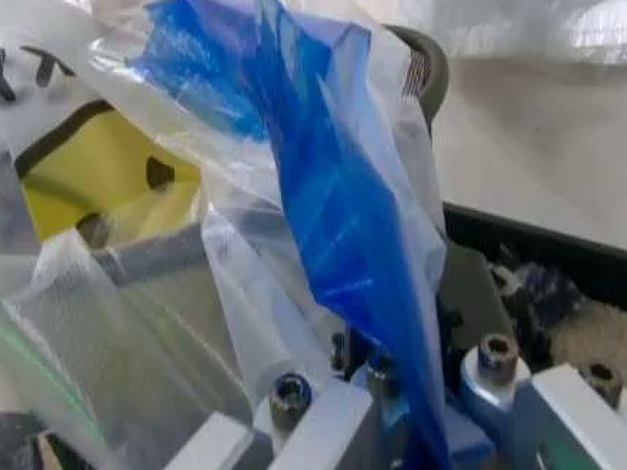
- Need depth of point (551, 427) from the camera.
(A) 147 millimeters
(B) 74 millimeters
- B
- Need depth of point (391, 12) from the camera.
(A) 676 millimeters
(B) 250 millimeters
(C) 1113 millimeters
(D) 411 millimeters
- D
- Need depth of point (606, 291) from the camera.
(A) 441 millimeters
(B) 754 millimeters
(C) 2203 millimeters
(D) 1289 millimeters
- A
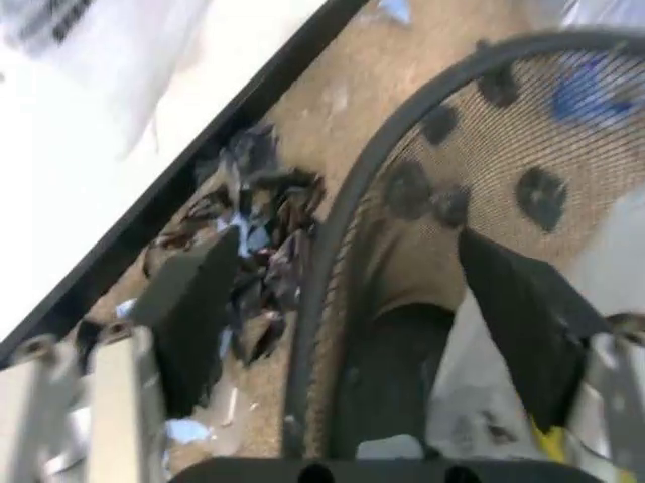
- Need depth of point (191, 440) from the camera.
(A) 316 millimeters
(B) 224 millimeters
(C) 445 millimeters
- A
- Need depth of point (240, 351) from the camera.
(A) 171 millimeters
(B) 85 millimeters
(C) 342 millimeters
(D) 687 millimeters
- C
- Need depth of point (135, 35) from the camera.
(A) 291 millimeters
(B) 160 millimeters
(C) 527 millimeters
(D) 88 millimeters
- B
